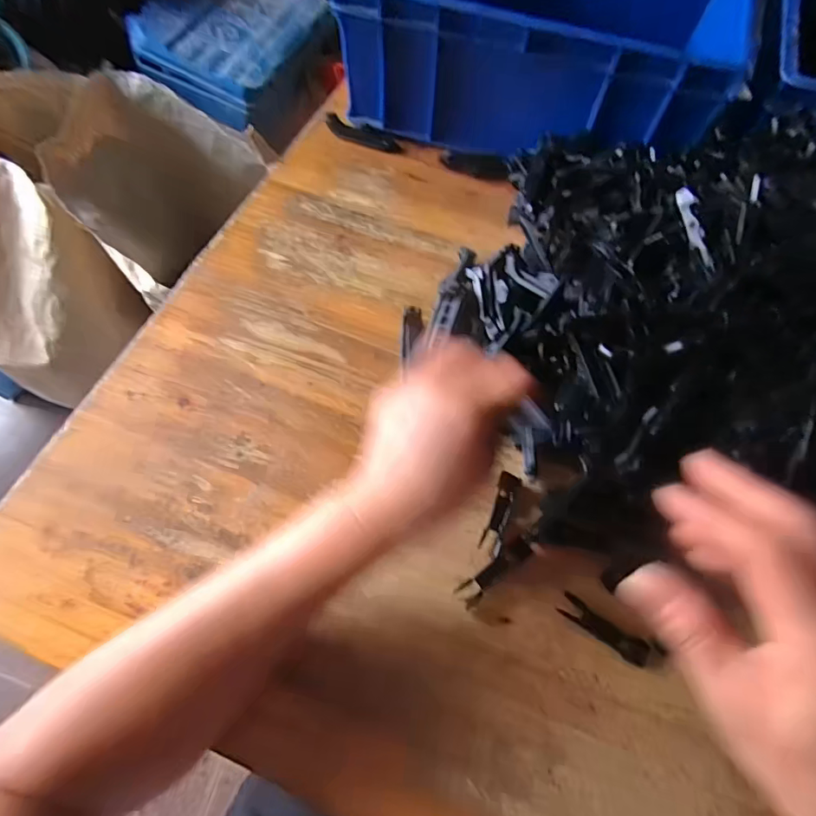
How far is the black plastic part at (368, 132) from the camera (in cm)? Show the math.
Endpoints: (325, 121), (403, 150)
Actual size: about 8.1 cm
Size in pixels = sqrt((403 - 325)^2 + (150 - 121)^2) = 83 px
Focal length: about 490 px
Distance = focal length * actual size / size in pixels = 490 * 8.1 / 83 = 47.8 cm
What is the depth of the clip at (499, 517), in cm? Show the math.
Endpoints: (516, 475), (492, 553)
Actual size: about 5.3 cm
Size in pixels = sqrt((516 - 492)^2 + (553 - 475)^2) = 82 px
Distance = focal length * actual size / size in pixels = 490 * 5.3 / 82 = 31.7 cm
